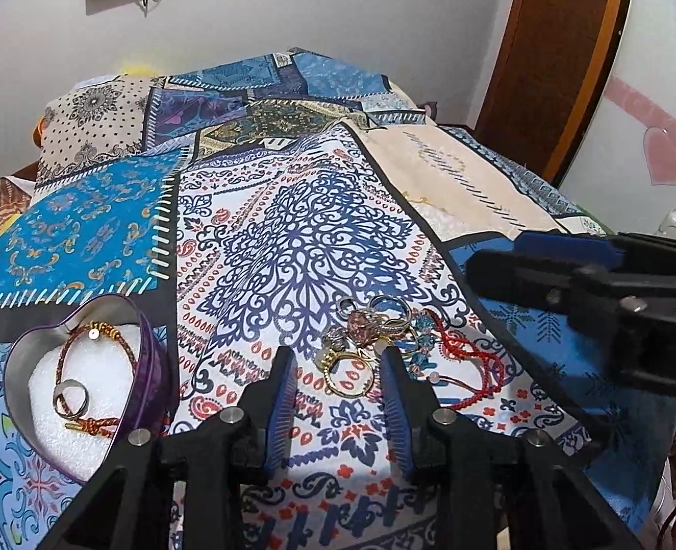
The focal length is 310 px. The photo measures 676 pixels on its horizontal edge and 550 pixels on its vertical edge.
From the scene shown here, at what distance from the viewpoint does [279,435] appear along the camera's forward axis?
8.3cm

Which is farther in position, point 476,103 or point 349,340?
point 476,103

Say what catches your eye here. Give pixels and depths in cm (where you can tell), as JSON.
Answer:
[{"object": "silver ring", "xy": [70, 399]}, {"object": "purple heart-shaped tin", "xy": [84, 373], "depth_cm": 11.4}, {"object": "gold ring", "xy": [347, 378]}, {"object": "wooden door", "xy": [558, 51], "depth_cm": 106.5}, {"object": "red cord bracelet", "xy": [472, 363]}]

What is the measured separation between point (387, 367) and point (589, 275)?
0.244 ft

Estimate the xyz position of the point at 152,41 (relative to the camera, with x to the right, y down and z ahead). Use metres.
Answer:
(-0.764, -0.962, 0.845)

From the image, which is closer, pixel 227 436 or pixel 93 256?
pixel 227 436

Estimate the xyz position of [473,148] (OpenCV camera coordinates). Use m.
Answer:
(0.167, -0.156, 0.340)

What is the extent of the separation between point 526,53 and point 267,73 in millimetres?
1692

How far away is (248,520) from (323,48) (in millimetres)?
1647

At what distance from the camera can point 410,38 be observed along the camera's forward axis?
133.4 cm

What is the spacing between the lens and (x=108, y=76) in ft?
1.518

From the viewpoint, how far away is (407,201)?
20.3cm

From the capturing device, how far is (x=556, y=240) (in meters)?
0.127

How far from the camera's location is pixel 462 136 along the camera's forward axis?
1.207 ft

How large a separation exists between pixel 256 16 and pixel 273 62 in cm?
70.0

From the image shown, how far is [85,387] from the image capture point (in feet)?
0.359

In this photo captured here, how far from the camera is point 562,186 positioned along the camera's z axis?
3.279 ft

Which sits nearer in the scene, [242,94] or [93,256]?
[93,256]
